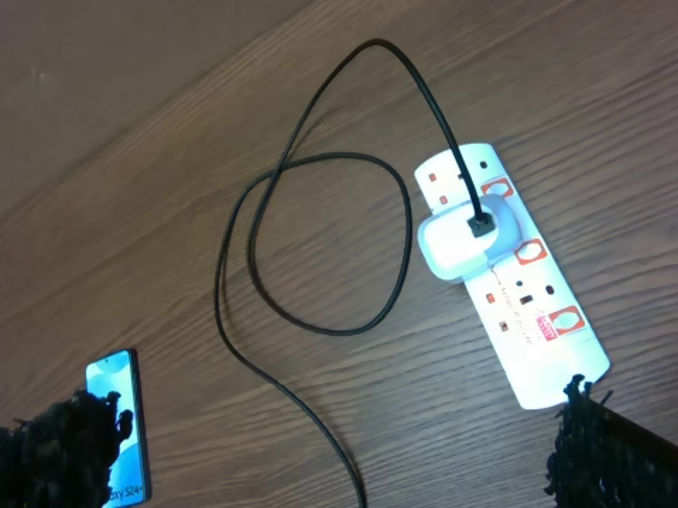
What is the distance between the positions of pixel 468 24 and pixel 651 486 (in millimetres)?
434

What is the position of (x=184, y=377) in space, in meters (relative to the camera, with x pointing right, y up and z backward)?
(-0.162, -0.130, -0.482)

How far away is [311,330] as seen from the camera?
0.427 m

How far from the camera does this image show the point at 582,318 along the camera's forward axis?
1.031ft

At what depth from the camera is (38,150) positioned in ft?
1.951

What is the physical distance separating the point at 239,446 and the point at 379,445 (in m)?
0.143

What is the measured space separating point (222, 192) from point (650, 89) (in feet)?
1.333

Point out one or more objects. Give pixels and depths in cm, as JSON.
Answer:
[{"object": "switch", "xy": [530, 254], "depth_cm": 33.4}, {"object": "plug", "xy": [456, 242], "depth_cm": 32.4}]

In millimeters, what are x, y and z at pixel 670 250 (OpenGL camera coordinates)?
(232, 2, -316)

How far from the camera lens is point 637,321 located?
0.317m

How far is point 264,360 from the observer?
44.4 cm

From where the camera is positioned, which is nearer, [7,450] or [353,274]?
[7,450]

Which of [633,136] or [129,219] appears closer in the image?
[633,136]

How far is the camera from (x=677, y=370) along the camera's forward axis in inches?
11.86

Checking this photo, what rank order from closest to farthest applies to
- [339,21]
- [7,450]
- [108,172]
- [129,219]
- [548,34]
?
[7,450]
[548,34]
[339,21]
[129,219]
[108,172]

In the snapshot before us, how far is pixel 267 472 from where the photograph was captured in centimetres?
41.9

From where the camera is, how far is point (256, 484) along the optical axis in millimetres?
421
